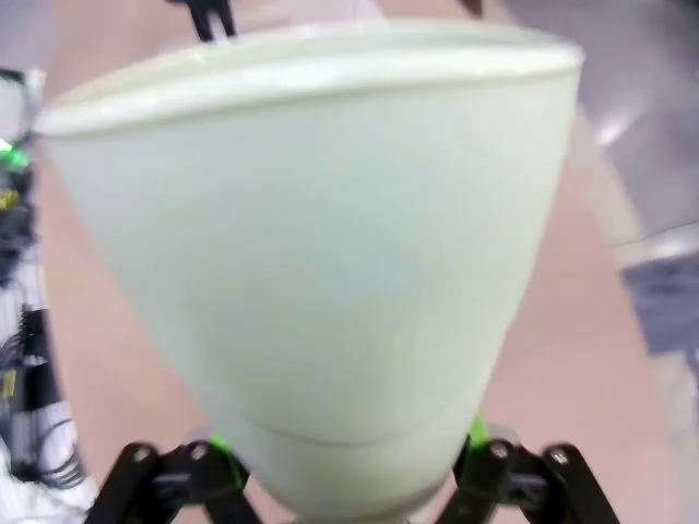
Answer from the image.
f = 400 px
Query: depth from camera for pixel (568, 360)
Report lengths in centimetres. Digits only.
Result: 34.3
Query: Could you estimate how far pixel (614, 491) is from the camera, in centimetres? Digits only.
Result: 31.7
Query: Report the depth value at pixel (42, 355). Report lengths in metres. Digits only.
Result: 0.433
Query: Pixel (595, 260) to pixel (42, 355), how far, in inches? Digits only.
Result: 28.0
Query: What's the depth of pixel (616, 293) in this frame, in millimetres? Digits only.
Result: 359
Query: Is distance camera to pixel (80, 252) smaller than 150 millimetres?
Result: No
